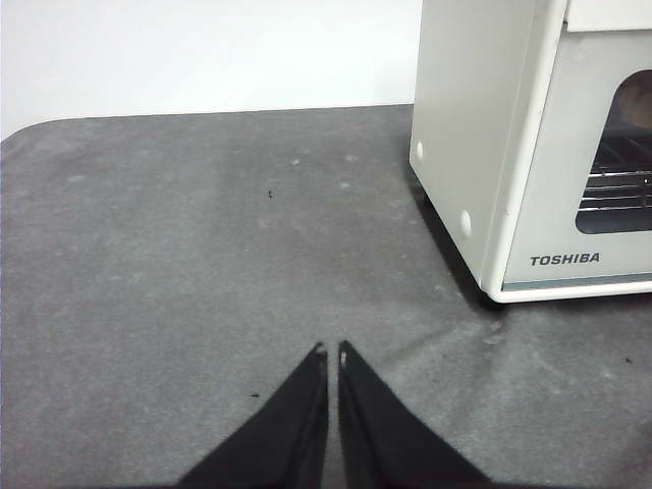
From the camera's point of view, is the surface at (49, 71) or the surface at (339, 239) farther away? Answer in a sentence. The more distant is the surface at (49, 71).
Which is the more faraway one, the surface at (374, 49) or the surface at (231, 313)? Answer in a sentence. The surface at (374, 49) is further.
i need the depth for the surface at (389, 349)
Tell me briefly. 11.2 in from the camera.
